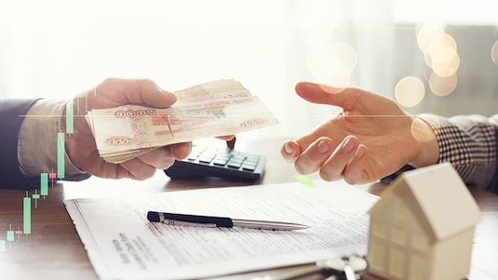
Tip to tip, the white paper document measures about 25.1 centimetres.
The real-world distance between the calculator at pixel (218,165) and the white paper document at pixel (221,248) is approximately 27.3 centimetres.
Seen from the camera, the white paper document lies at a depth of 67.3 centimetres.
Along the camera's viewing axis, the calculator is 93.8 centimetres out.
